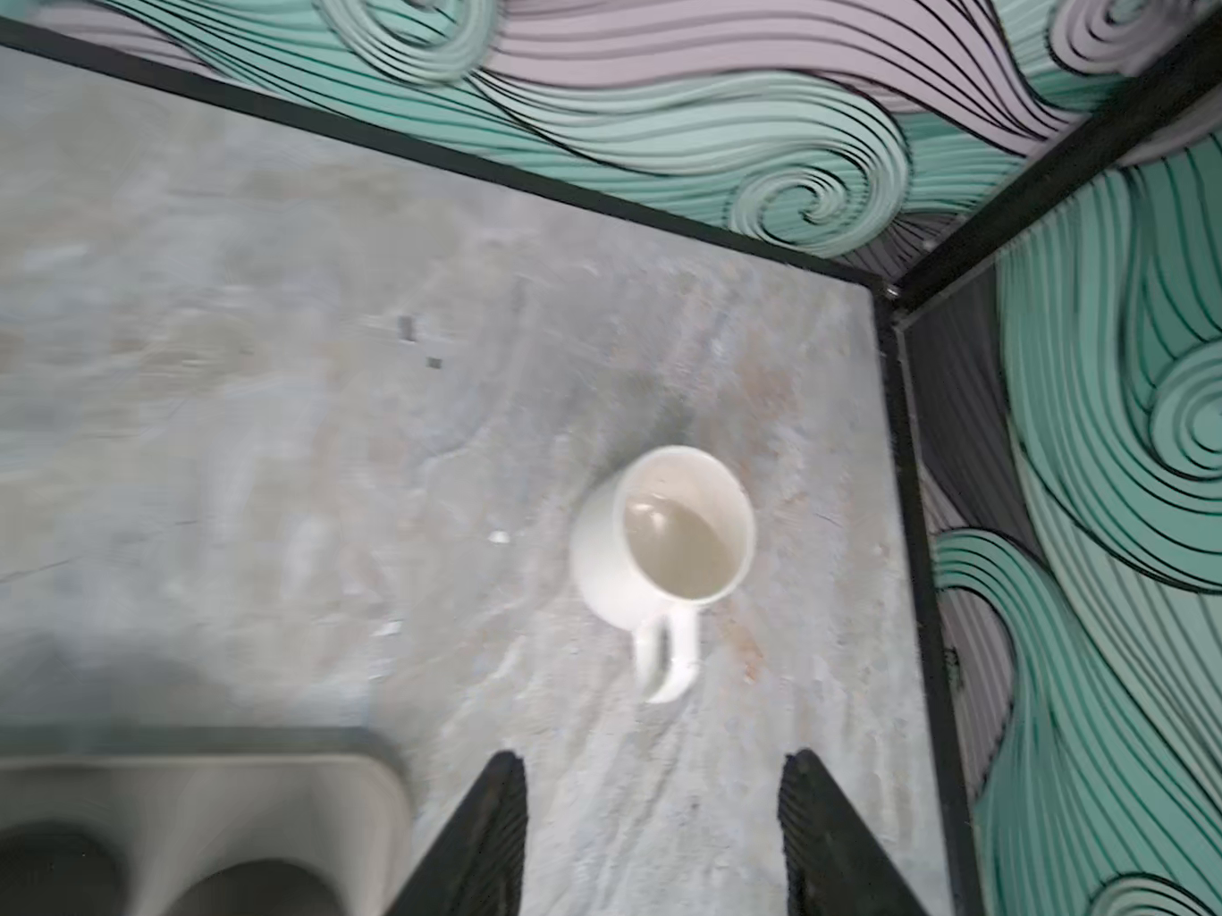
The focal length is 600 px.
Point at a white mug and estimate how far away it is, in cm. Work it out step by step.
Pixel: (682, 483)
Edges: (597, 615), (754, 516)
Span in pixels = √((754 - 597)² + (615 - 516)²) = 186 px
Real span ≈ 11.0 cm
Depth = focal length · real span / span in pixels = 600 · 11.0 / 186 = 35.5 cm
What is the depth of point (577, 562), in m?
0.37
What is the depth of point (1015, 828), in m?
0.45
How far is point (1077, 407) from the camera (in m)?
0.45
